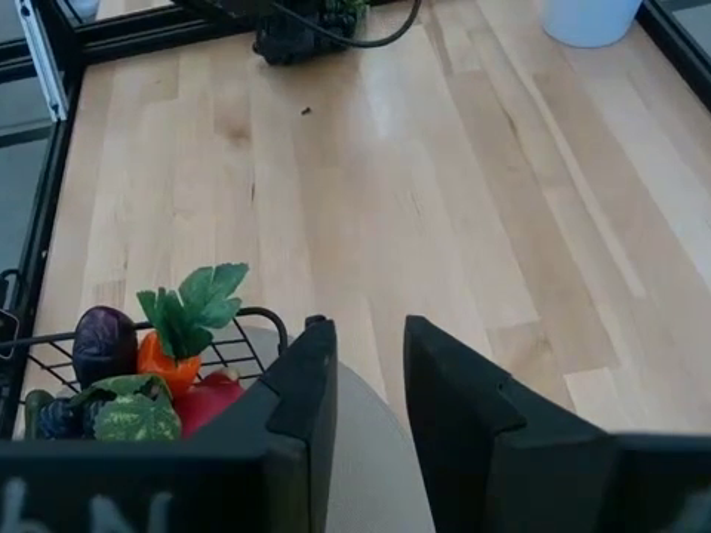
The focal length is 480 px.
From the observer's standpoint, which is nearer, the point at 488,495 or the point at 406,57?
the point at 488,495

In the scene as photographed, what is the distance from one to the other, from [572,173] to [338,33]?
326 millimetres

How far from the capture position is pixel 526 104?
54.7 cm

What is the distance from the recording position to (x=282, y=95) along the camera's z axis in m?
0.58

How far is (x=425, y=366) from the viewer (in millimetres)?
86

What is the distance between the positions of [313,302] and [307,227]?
3.37 inches

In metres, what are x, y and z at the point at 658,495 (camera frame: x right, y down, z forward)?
(0.023, 0.017, 0.038)

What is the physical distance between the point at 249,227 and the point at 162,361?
0.737ft

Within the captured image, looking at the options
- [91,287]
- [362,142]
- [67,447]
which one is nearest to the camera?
[67,447]

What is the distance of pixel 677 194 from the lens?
47.5 centimetres

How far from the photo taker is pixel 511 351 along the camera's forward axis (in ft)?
1.34

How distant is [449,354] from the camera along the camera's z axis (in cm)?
8.7

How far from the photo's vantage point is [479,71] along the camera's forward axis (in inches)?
22.84

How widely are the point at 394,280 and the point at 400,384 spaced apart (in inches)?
3.82

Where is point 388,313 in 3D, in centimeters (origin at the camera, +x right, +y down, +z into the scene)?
(2.8, 4.2, 43.3)

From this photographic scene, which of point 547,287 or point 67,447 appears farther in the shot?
point 547,287

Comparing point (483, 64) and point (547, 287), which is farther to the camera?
point (483, 64)

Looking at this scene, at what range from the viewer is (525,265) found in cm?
44.8

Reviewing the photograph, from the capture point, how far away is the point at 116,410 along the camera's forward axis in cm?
22.6

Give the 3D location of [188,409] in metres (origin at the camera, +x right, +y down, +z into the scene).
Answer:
(-0.107, 0.092, 0.298)

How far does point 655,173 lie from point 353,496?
0.41 m

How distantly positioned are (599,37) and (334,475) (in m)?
0.56

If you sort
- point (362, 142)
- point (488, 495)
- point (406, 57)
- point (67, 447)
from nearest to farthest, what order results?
point (67, 447) < point (488, 495) < point (362, 142) < point (406, 57)
